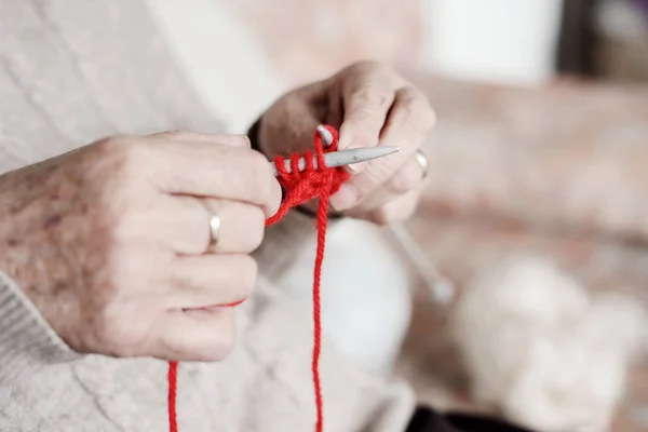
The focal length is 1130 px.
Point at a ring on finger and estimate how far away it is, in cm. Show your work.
Pixel: (213, 229)
Edge pixels: (212, 252), (214, 212)
Span in the image = √((214 − 212)² + (252 − 212)²) = 40 px
Actual span ≈ 2.0 cm
Distance from the camera = focal length × actual span ÷ span in the image = 1130 × 2.0 ÷ 40 = 56.5 cm
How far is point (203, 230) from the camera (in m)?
0.564
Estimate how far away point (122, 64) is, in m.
0.758
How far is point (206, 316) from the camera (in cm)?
58.4
